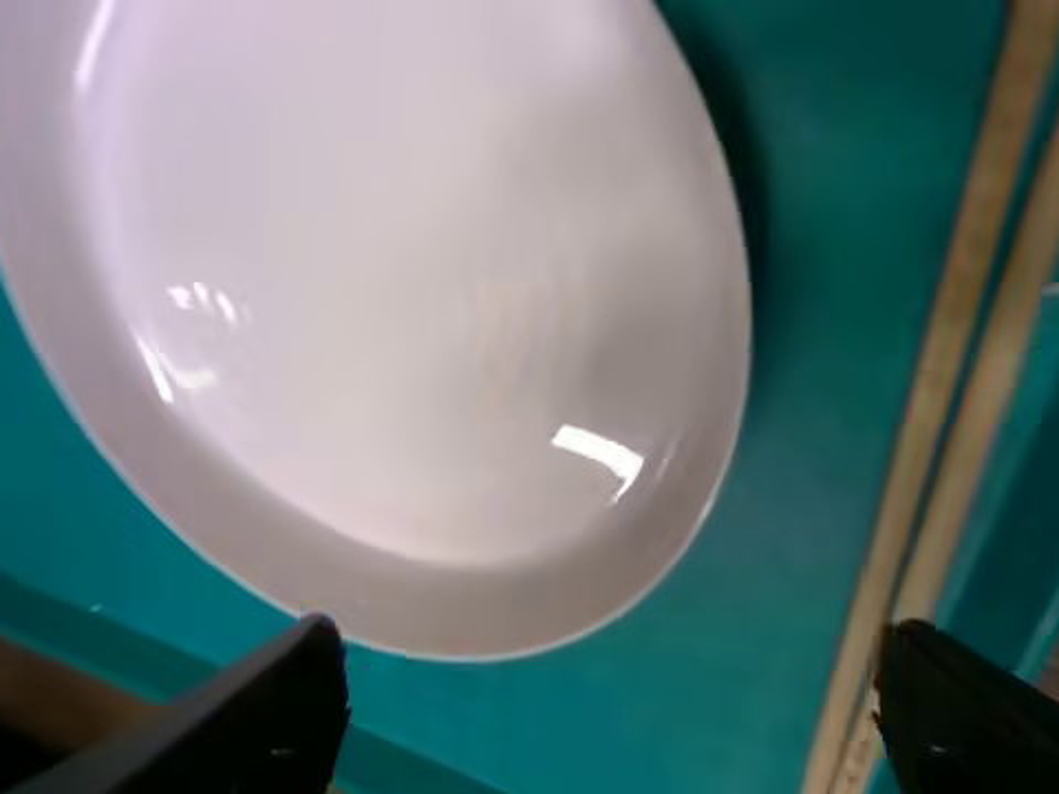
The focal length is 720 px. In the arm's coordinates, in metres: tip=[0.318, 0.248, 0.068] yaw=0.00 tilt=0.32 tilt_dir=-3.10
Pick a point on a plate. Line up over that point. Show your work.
Plate: at (360, 219)
Where the gripper would land: (706, 443)
Offset right in the image: about -0.083 m
Offset up in the image: about 0.039 m
Image right, in the arm's axes = (cos(yaw), sin(yaw)) = (cos(0.00), sin(0.00)) = (1.000, 0.000)
Image up, in the arm's axes = (-sin(yaw), cos(yaw)) = (0.000, 1.000)
Move = offset right * image right + offset up * image up = -0.083 * (1.000, 0.000) + 0.039 * (0.000, 1.000) = (-0.083, 0.039) m
New position = tip + move = (0.318, 0.248) + (-0.083, 0.039) = (0.235, 0.287) m
Length of the move = sqrt((-0.083)^2 + 0.039^2) = 0.092 m
Already lined up (within 0.02 m)? 0.092 >= 0.02, so no
